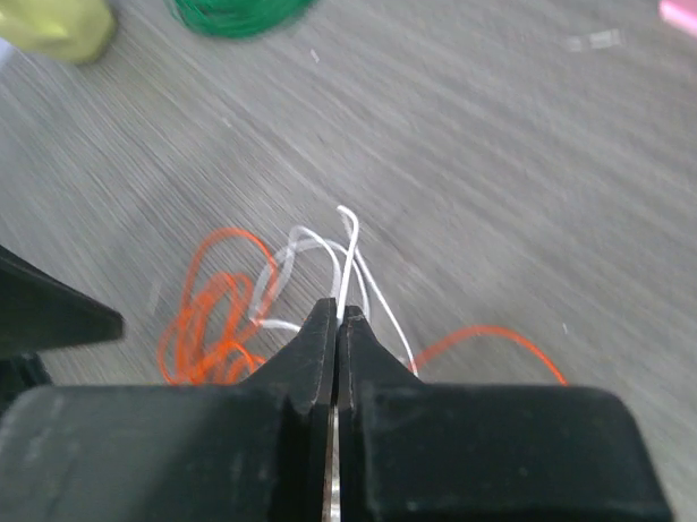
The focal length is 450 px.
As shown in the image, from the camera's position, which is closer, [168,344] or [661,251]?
[661,251]

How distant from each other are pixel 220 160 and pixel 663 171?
247mm

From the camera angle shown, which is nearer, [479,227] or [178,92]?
[479,227]

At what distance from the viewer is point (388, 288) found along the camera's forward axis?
234mm

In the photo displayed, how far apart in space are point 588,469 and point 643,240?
0.20 meters

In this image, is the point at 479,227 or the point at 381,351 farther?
the point at 479,227

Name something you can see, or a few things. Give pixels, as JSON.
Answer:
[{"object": "white cable", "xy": [350, 255]}]

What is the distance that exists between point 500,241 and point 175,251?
20.2 cm

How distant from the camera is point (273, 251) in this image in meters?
0.26

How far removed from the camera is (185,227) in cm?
29.1

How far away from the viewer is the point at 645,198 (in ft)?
0.66

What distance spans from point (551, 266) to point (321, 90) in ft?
0.56

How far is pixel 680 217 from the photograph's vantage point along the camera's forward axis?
0.19 m

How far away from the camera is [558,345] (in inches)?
7.88

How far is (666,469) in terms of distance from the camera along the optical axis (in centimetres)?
17.7

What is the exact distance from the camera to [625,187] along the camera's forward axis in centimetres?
20.4

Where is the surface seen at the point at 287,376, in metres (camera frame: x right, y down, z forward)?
(-0.012, 0.022, 0.084)

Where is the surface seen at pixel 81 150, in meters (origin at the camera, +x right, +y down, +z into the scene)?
(-0.211, -0.088, 0.346)
